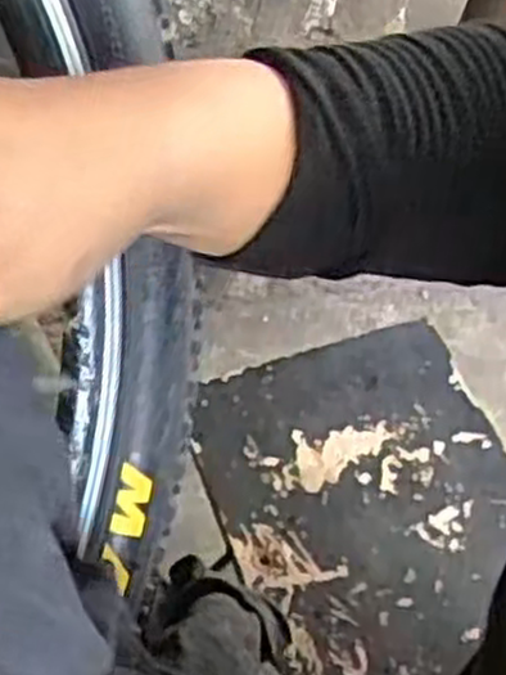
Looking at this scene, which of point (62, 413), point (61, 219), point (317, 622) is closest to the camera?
point (61, 219)

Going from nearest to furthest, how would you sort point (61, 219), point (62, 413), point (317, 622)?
point (61, 219)
point (62, 413)
point (317, 622)

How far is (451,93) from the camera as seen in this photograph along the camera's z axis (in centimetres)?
30.8

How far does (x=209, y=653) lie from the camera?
0.425 metres

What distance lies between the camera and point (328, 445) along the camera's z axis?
2.976 feet

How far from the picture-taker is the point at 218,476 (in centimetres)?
87.4

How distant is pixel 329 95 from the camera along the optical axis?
0.916ft

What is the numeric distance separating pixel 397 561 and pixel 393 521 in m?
0.035

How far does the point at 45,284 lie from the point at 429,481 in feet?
2.369

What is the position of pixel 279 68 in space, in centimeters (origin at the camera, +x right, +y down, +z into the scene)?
(0.8, -7.8, 27.5)

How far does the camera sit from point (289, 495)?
2.873 ft

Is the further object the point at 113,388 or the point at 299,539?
the point at 299,539

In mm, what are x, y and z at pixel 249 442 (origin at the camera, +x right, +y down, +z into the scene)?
(-5, 95, 895)

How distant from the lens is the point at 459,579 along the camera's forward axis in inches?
33.90

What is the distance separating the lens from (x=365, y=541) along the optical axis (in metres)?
0.865

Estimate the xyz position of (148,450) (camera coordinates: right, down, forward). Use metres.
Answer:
(-0.049, 0.051, 0.445)

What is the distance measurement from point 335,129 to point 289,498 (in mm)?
629

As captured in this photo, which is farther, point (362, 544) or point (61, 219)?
point (362, 544)

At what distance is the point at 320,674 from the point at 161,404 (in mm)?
441

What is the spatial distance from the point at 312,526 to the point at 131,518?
1.430 ft

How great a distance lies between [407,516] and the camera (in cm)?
88.3

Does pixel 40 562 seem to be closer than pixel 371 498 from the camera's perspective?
Yes

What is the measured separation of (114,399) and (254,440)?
475 mm
